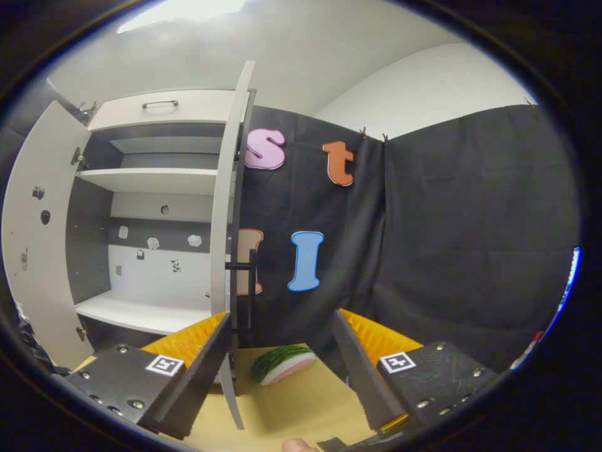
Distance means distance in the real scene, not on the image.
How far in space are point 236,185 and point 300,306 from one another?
73.4 cm

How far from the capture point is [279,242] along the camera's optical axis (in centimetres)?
85.1

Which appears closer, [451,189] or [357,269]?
[451,189]

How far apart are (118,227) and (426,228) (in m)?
1.29

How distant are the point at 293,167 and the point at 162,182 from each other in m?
0.58

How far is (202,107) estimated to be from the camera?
15.62 inches

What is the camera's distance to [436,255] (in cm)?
75.3

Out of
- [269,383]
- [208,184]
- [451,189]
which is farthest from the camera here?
[451,189]

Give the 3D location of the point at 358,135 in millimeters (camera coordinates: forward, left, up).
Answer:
(1063, -353, 607)

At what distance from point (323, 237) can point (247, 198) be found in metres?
0.40

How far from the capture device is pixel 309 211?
2.963ft

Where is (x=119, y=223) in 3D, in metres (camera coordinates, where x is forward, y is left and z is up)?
(0.514, 0.657, 0.017)

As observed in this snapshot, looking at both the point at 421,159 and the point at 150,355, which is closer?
the point at 150,355

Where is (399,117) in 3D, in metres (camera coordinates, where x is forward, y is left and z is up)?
(1.204, -0.771, 0.930)

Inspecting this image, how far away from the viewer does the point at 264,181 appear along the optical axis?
2.744 ft

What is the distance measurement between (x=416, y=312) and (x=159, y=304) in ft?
3.58

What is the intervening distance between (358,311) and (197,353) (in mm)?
1100

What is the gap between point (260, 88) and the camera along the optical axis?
1854 millimetres

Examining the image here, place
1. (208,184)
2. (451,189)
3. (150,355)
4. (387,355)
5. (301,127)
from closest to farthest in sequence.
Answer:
1. (150,355)
2. (387,355)
3. (208,184)
4. (451,189)
5. (301,127)

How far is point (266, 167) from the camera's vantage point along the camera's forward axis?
0.83 metres

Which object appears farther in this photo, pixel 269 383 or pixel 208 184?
pixel 269 383

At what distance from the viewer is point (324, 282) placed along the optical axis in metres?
0.94

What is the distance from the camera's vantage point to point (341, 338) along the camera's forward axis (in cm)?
11.9
